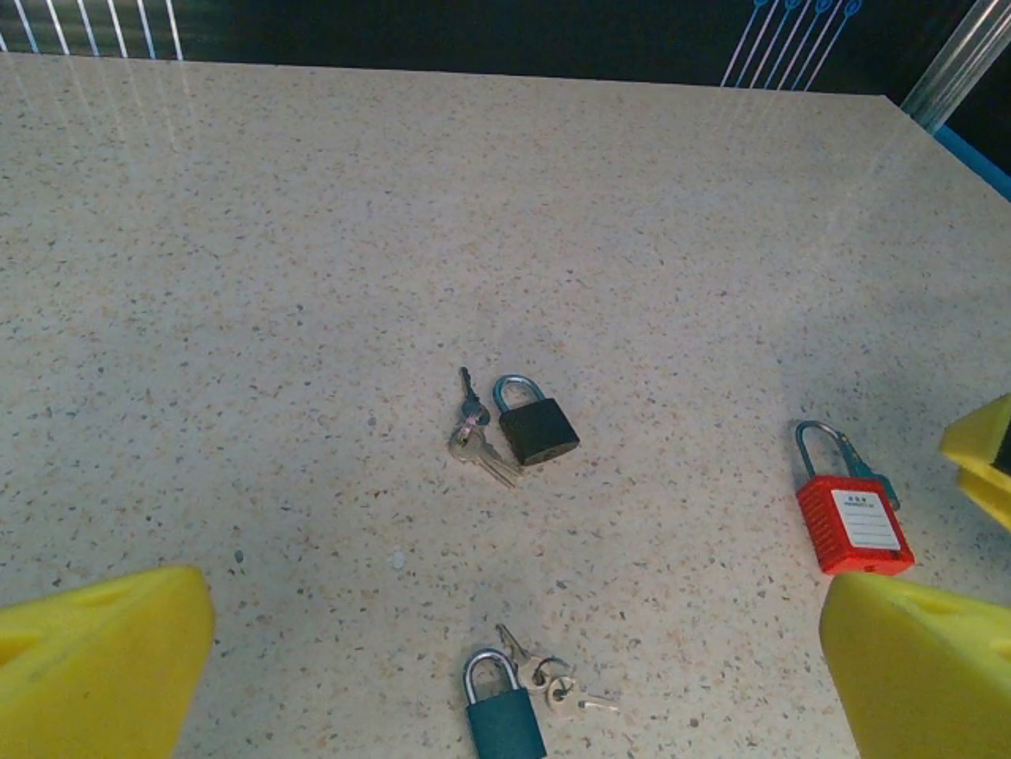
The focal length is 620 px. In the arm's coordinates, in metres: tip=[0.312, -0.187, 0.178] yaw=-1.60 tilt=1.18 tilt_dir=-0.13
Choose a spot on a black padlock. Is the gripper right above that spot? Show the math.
Black padlock: pixel (534, 424)
Going straight down, the gripper lands: below the image
Gap right in the image ≈ 0.044 m
Gap up in the image ≈ 0.147 m
Image right, in the arm's axes = (cos(yaw), sin(yaw)) = (cos(-1.60), sin(-1.60)) = (-0.029, -1.000)
Image up, in the arm's axes = (-sin(yaw), cos(yaw)) = (1.000, -0.029)
Move = gap right × image right + gap up × image up = 0.044 × (-0.029, -1.000) + 0.147 × (1.000, -0.029) = (0.146, -0.048) m
Target = tip + move = (0.312, -0.187) + (0.146, -0.048) = (0.458, -0.235) m
Distance to move = √(0.146² + (-0.048)²) = 0.154 m
Lined up (within 0.02 m)? 0.154 ≥ 0.02, so no
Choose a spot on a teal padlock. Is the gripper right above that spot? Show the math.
Teal padlock: pixel (503, 725)
Going straight down, the gripper lands: below the image
Gap right in the image ≈ 0.031 m
Gap up in the image ≈ 0.014 m
Image right, in the arm's axes = (cos(yaw), sin(yaw)) = (cos(-1.60), sin(-1.60)) = (-0.029, -1.000)
Image up, in the arm's axes = (-sin(yaw), cos(yaw)) = (1.000, -0.029)
Move = gap right × image right + gap up × image up = 0.031 × (-0.029, -1.000) + 0.014 × (1.000, -0.029) = (0.013, -0.031) m
Target = tip + move = (0.312, -0.187) + (0.013, -0.031) = (0.325, -0.218) m
Distance to move = √(0.013² + (-0.031)²) = 0.034 m
Lined up (within 0.02 m)? 0.034 ≥ 0.02, so no
